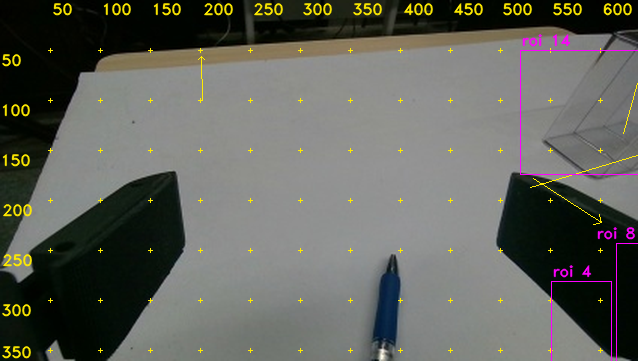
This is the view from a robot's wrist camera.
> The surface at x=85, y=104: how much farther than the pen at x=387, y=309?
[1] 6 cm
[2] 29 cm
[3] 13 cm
3
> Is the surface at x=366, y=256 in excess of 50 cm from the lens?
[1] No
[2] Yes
1
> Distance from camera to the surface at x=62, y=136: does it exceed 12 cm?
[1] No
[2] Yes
2
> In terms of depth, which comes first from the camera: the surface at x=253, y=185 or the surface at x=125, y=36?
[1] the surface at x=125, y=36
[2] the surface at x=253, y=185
2
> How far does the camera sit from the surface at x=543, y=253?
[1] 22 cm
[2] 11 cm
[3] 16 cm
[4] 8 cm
4
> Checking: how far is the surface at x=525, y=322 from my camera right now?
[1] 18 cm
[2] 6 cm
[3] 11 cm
1
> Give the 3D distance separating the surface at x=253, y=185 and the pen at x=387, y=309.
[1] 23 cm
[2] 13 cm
2
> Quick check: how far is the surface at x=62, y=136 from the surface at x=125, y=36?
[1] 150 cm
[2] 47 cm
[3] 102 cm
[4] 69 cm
1
